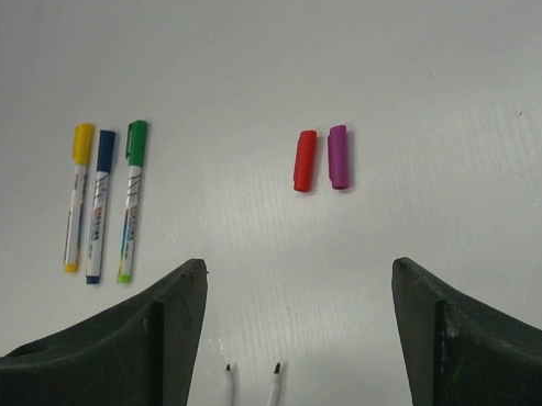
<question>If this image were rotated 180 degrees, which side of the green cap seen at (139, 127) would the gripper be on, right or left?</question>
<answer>Left.</answer>
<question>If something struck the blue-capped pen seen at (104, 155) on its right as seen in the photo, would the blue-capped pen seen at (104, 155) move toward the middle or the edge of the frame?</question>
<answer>The edge.</answer>
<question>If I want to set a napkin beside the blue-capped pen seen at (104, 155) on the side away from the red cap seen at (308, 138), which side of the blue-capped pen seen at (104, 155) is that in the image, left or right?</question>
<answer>Left.</answer>
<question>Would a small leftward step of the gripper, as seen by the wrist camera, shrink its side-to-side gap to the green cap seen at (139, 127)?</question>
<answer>Yes.</answer>
